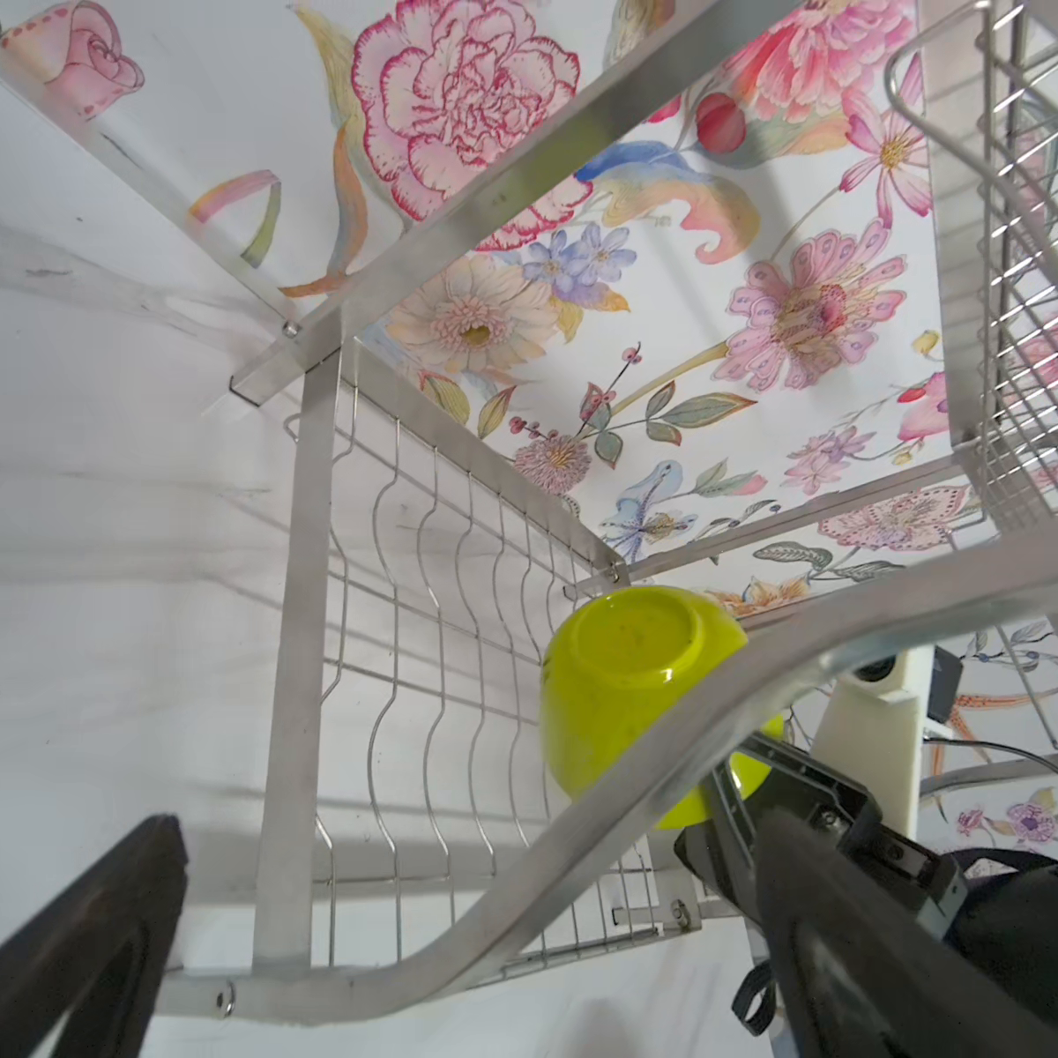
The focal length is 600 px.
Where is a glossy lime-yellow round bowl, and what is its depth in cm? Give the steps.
Position in the image: (635, 648)
Edges: (541, 738), (696, 594)
Apparent size = sqrt((696 - 541)^2 + (738 - 594)^2) = 212 px
Physical size: about 9.5 cm
Depth = focal length * physical size / apparent size = 600 * 9.5 / 212 = 26.9 cm
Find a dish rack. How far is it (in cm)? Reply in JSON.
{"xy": [476, 912], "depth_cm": 13.9}
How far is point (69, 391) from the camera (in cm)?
26.0
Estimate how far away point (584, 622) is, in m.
0.283
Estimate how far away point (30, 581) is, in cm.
22.3
